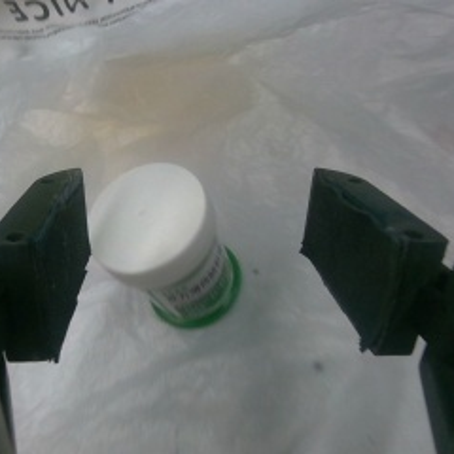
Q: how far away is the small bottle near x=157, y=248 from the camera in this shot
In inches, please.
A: 4.7
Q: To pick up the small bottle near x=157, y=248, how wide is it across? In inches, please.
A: 1.3
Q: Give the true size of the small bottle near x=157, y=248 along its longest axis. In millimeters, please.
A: 64
